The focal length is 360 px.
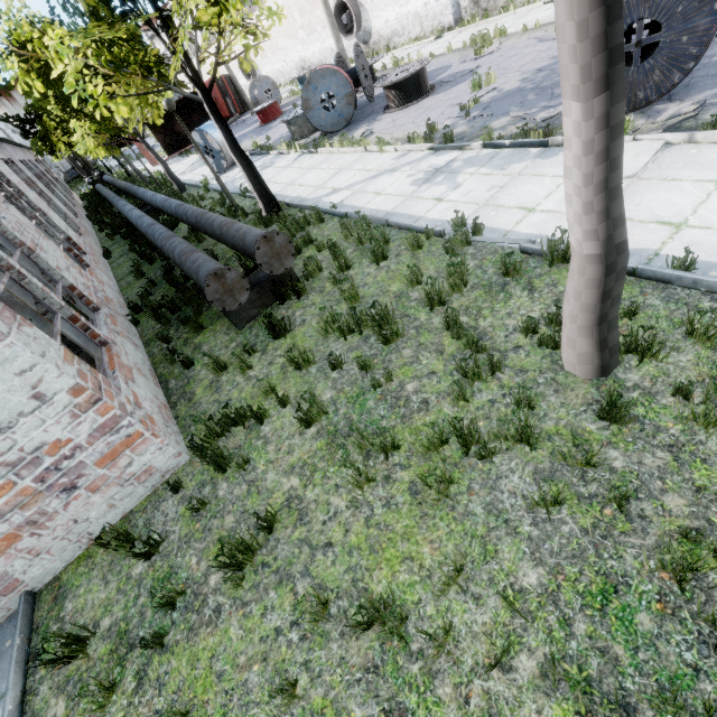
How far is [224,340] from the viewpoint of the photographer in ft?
22.9

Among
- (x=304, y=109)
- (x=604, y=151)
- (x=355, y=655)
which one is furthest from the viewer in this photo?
(x=304, y=109)

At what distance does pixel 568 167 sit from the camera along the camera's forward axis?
2490mm

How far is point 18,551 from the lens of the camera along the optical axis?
4.27 meters

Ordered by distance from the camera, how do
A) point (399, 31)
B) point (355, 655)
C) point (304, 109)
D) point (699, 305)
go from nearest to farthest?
point (355, 655), point (699, 305), point (304, 109), point (399, 31)

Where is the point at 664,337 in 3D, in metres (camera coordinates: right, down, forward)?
(3.08, -0.21, 3.61)

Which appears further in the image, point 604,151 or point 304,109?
point 304,109

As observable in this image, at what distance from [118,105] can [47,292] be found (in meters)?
5.59

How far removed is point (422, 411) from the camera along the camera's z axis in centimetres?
413

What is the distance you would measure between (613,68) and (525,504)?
3.01 meters

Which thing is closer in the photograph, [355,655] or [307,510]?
[355,655]

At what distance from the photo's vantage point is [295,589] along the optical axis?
3.38 m

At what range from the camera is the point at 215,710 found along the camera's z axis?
117 inches

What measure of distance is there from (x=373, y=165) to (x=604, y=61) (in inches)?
364

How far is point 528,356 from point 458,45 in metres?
18.4

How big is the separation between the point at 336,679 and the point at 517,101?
1198cm

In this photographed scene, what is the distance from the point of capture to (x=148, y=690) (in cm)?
329

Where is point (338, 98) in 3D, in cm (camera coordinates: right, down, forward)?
(-75, -994, 1369)

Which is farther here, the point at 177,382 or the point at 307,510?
the point at 177,382

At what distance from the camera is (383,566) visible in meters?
3.21

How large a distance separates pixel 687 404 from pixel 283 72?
135 ft

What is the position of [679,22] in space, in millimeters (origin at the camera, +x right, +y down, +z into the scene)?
(5127, -5360, 5727)

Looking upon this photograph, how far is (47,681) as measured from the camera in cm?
373
